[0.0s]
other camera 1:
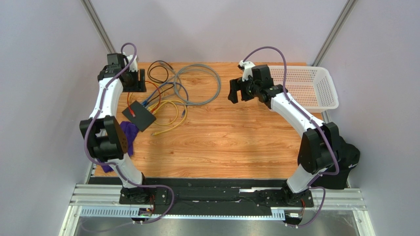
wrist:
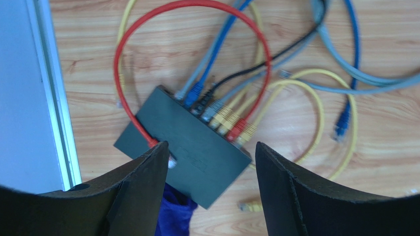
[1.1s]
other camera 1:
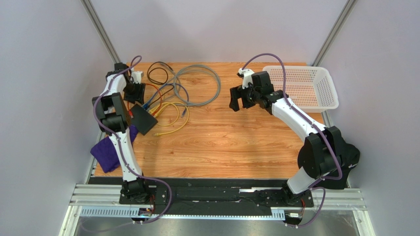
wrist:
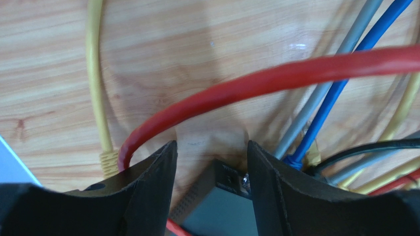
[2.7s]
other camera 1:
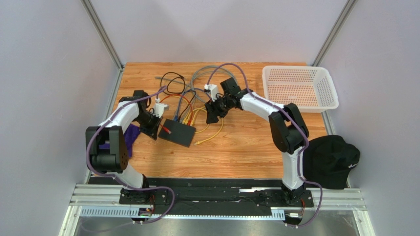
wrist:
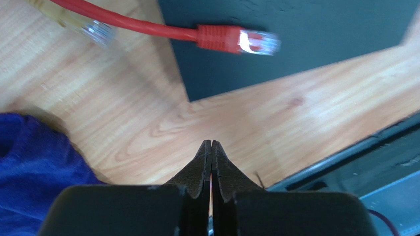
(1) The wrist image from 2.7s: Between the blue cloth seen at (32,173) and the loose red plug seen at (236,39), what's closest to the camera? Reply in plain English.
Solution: Out of the blue cloth seen at (32,173) and the loose red plug seen at (236,39), closest to the camera is the loose red plug.
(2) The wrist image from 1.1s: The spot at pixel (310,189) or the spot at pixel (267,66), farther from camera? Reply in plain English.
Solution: Of the spot at pixel (310,189) and the spot at pixel (267,66), the more remote from the camera is the spot at pixel (267,66).
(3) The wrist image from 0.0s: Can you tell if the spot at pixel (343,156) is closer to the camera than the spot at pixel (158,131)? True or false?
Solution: False.
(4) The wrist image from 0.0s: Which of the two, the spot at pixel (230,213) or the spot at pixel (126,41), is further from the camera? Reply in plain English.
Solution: Comparing the spot at pixel (126,41) and the spot at pixel (230,213), the more distant object is the spot at pixel (230,213).
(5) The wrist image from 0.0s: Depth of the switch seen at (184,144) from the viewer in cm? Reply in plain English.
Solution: Along the camera's viewing axis, the switch seen at (184,144) is 28.2cm out.
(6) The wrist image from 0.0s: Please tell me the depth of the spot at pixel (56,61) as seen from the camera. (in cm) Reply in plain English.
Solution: From the look of it, the spot at pixel (56,61) is 28.4cm from the camera.
